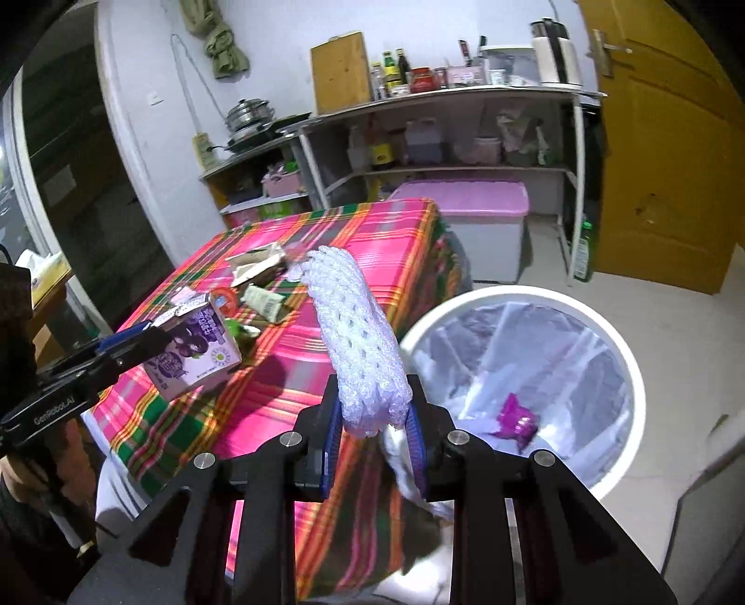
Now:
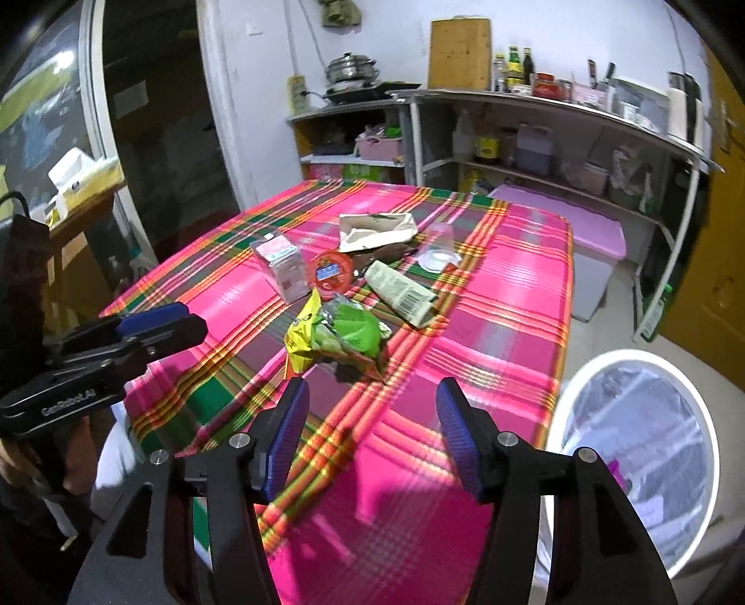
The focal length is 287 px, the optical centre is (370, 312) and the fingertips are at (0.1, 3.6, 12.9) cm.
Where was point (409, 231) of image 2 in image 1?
[277, 256]
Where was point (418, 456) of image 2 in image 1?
[271, 406]
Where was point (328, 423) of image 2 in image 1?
[219, 400]
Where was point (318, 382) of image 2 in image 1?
[219, 379]
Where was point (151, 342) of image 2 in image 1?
[119, 354]
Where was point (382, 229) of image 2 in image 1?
[259, 260]
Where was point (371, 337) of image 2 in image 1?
[237, 338]
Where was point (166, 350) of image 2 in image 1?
[131, 361]
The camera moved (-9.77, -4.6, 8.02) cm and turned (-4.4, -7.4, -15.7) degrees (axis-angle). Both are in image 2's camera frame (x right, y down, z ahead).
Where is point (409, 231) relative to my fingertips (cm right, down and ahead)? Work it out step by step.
Same point in image 1: (277, 256)
Lens distortion: too large to triangulate
Estimated depth ≈ 32.0 cm
Right of the camera ≈ 4.4 cm
Down from the camera ≈ -9.4 cm
Offset = (right, down, depth) - fingertips = (4.4, -9.4, 32.0) - (0.1, 3.6, 12.9) = (4.3, -13.0, 19.1) cm
Would closing now pinch that exact spot? no
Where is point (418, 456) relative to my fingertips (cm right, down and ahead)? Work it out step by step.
Same point in image 1: (271, 406)
Lens distortion: too large to triangulate
Estimated depth ≈ 15.5 cm
Right of the camera ≈ 2.9 cm
Down from the camera ≈ 8.6 cm
Offset = (right, down, depth) - fingertips = (2.9, 8.6, 15.5) - (0.1, 3.6, 12.9) = (2.8, 5.0, 2.6) cm
Would closing now pinch that exact spot? no
